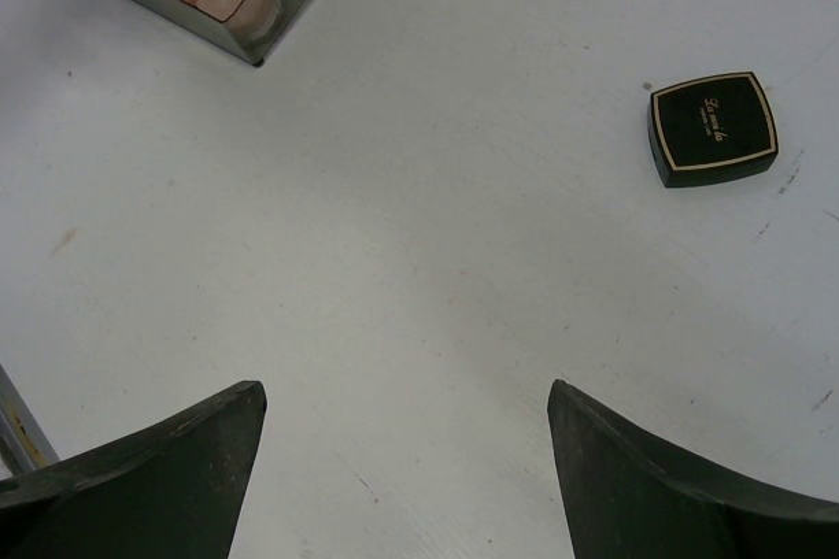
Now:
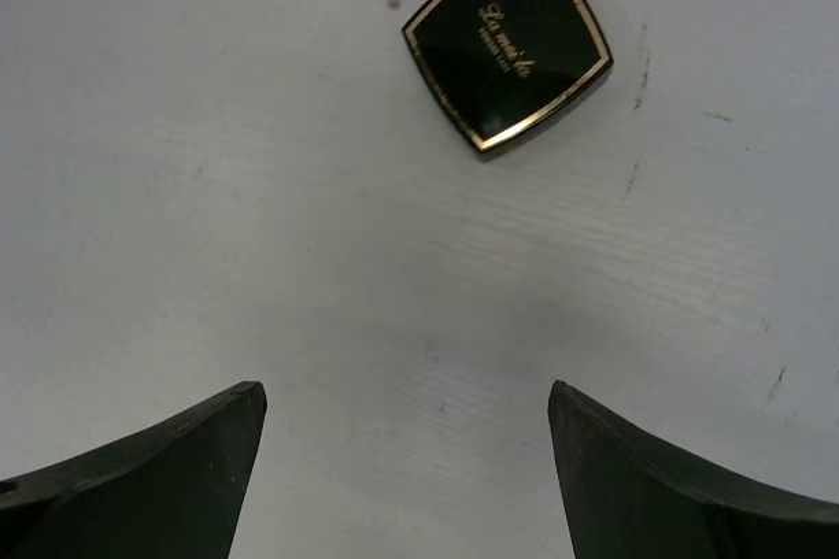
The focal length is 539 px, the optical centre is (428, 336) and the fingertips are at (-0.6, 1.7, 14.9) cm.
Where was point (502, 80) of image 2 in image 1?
[703, 138]
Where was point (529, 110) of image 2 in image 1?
[715, 159]
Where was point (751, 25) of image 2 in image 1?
out of view
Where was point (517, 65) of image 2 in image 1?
[716, 133]
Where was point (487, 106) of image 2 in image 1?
[687, 148]
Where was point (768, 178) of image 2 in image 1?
out of view
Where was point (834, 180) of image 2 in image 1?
out of view
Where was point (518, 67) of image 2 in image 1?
[717, 135]
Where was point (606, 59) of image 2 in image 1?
[774, 150]
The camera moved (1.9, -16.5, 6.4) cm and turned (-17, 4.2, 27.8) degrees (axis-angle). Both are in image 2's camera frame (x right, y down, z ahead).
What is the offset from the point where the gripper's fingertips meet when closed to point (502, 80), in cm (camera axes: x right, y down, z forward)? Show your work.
In image 1: (703, 138)
Lens distortion: small
Without the rotation = (703, 138) rotated by (17, -4.2, -27.8) degrees = (521, -182)
Parallax in y = -182 − 80 = -262 px
Pixels from centre = -182 − 336 = -518 px
Depth = (focal length × move down − pixels from centre × move ahead) / parallax = (539 × (-16.5) − (-518) × 6.4) / (-262) = (-8893.5 − (-3315.2)) / (-262) = -5578.3 / (-262) = 21.3 cm
Right of the camera = (x − centre x) × depth / focal length = (502 − 428) × 21.3 / 539 = 2.9 cm
Down from the camera = (y − centre y) × depth / focal length = (80 − 336) × 21.3 / 539 = -10.1 cm
From the fingertips = (right, down, depth) − fingertips = (2.9, -10.1, 21.3) − (-0.6, 1.7, 14.9) = (3.5, -11.8, 6.4) cm
Between the fingers? no
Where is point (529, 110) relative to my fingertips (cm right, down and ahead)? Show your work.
In image 1: (715, 159)
Lens distortion: small
Without the rotation = (715, 159) rotated by (17, -4.2, -27.8) degrees = (543, -161)
Parallax in y = -161 − 110 = -271 px
Pixels from centre = -161 − 336 = -497 px
Depth = (focal length × move down − pixels from centre × move ahead) / parallax = (539 × (-16.5) − (-497) × 6.4) / (-271) = (-8893.5 − (-3180.8)) / (-271) = -5712.7 / (-271) = 21.1 cm
Right of the camera ≈ 4.0 cm
Down from the camera ≈ -9.0 cm
From the fingertips = (right, down, depth) − fingertips = (4.0, -9.0, 21.1) − (-0.6, 1.7, 14.9) = (4.6, -10.7, 6.2) cm
Between the fingers? no
